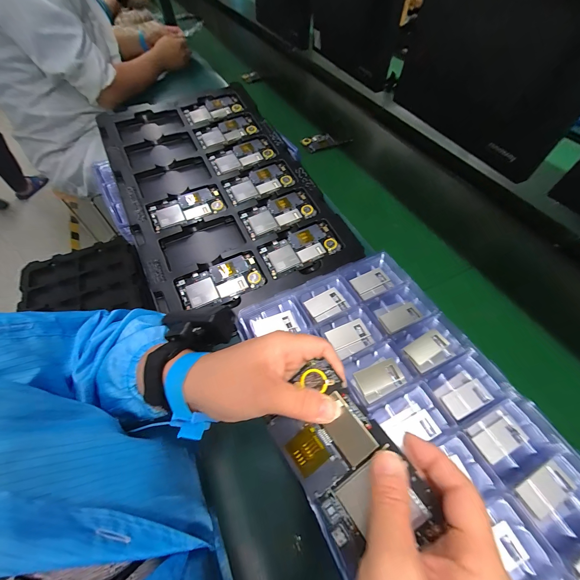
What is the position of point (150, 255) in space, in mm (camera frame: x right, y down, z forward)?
(-222, -55, 428)

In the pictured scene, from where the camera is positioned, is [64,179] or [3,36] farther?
[64,179]

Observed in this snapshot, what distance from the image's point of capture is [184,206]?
482mm

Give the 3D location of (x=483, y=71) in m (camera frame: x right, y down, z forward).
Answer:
(0.336, -0.380, 0.468)

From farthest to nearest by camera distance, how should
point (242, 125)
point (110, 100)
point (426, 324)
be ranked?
point (110, 100)
point (242, 125)
point (426, 324)

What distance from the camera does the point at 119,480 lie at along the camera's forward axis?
0.19 m

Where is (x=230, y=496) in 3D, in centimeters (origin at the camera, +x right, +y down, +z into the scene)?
(-6.8, 23.6, 30.8)

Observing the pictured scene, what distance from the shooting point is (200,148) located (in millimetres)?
561

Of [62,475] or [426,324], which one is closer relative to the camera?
[62,475]

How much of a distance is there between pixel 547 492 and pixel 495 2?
0.64 metres

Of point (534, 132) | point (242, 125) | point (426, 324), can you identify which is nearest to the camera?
point (426, 324)

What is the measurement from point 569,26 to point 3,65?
114.0cm

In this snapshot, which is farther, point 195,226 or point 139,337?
point 195,226

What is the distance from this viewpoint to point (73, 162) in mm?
813

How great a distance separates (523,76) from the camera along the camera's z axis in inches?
17.20

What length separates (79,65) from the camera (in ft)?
2.15

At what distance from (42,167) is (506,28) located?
117.8 centimetres

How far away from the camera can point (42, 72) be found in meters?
0.67

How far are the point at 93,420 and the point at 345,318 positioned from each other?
24.4 centimetres

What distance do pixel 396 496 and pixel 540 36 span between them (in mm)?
636

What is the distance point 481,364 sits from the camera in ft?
0.87

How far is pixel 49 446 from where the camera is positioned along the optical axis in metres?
0.18

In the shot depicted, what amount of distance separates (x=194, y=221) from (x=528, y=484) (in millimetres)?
520
